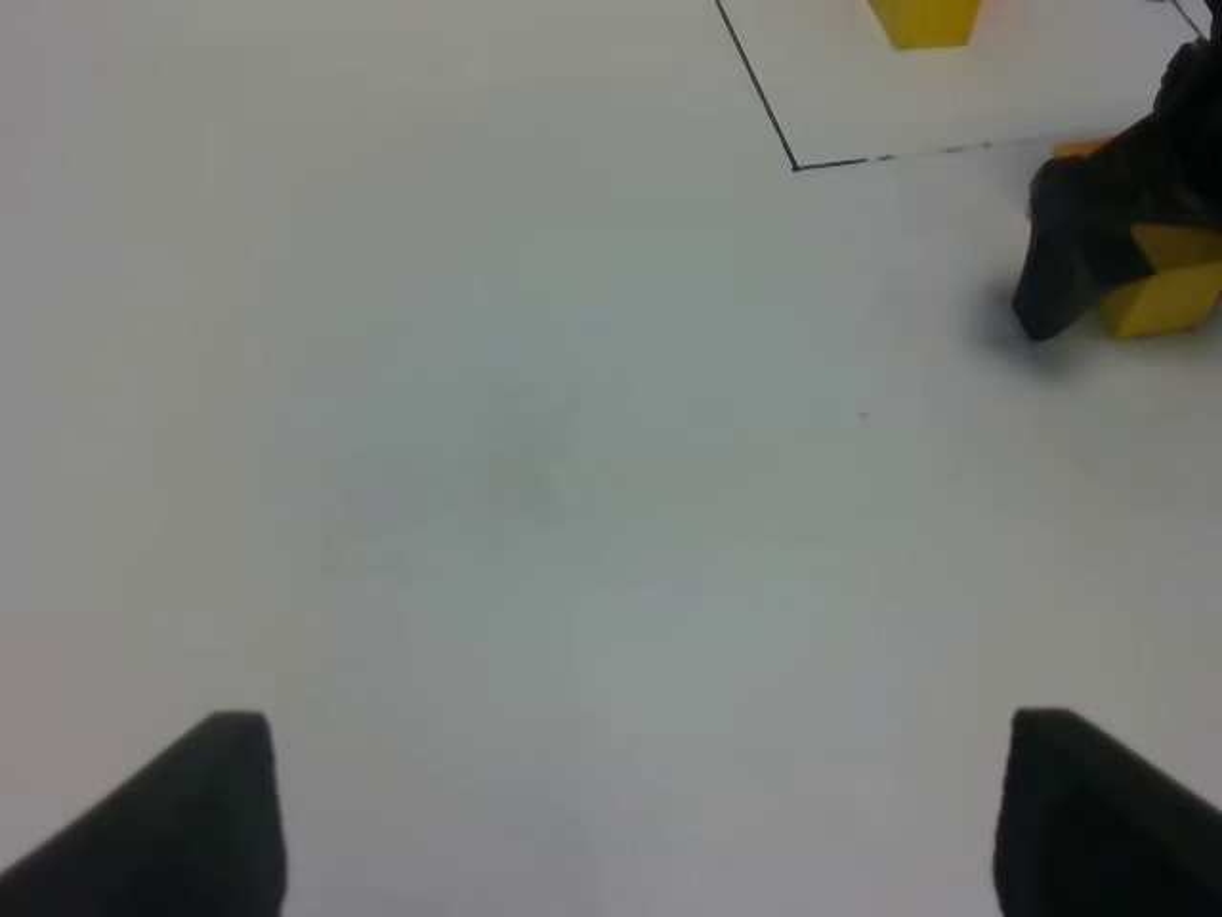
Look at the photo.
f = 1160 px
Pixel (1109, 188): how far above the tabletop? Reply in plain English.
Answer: Its height is 8.1 cm.
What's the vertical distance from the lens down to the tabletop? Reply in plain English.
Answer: The camera is at 35.2 cm.
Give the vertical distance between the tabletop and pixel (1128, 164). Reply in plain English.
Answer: It's 8.7 cm up.
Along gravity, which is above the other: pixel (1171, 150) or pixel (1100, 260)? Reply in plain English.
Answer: It's pixel (1171, 150).
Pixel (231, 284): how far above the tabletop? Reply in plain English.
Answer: Its height is 0.0 cm.
